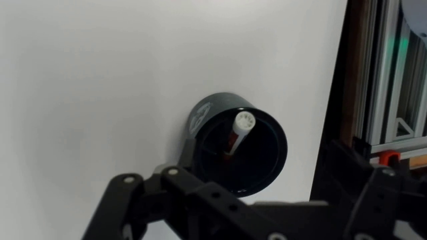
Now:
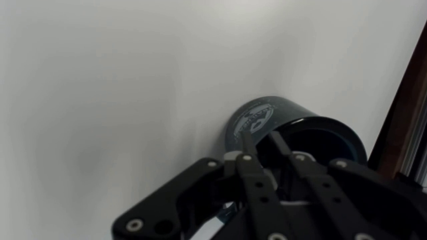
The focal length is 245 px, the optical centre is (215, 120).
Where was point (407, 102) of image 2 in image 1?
[351, 77]
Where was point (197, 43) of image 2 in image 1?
[162, 65]
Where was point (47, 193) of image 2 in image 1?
[69, 198]
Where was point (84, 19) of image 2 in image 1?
[73, 63]
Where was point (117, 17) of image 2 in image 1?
[98, 57]
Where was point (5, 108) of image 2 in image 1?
[27, 139]
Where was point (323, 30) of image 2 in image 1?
[260, 37]
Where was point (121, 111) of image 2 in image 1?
[114, 126]
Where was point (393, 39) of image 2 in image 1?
[320, 33]
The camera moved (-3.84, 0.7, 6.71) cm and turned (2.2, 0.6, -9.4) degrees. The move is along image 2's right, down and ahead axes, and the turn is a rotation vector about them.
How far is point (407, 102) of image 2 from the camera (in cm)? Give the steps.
Match in image 1: (351, 77)
Lens distortion: small
Corrected for the turn = (351, 77) rotated by (-2.2, -0.6, 9.4) degrees = (351, 109)
Parallax in x = 351 - 407 = -56 px
Pixels from centre = 351 - 215 = 136 px
Depth = (focal length · move right - pixels from centre · move ahead) / parallax = (245 · (-3.84) - 136 · 6.71) / (-56) = (-940.8 - 912.56) / (-56) = -1853.36 / (-56) = 33.1 cm
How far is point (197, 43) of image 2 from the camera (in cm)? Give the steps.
Match in image 1: (162, 65)
Lens distortion: small
Corrected for the turn = (162, 65) rotated by (-2.2, -0.6, 9.4) degrees = (169, 67)
Parallax in x = 169 - 197 = -28 px
Pixels from centre = 169 - 215 = -46 px
Depth = (focal length · move right - pixels from centre · move ahead) / parallax = (245 · (-3.84) - (-46) · 6.71) / (-28) = (-940.8 - (-308.66)) / (-28) = -632.14 / (-28) = 22.6 cm
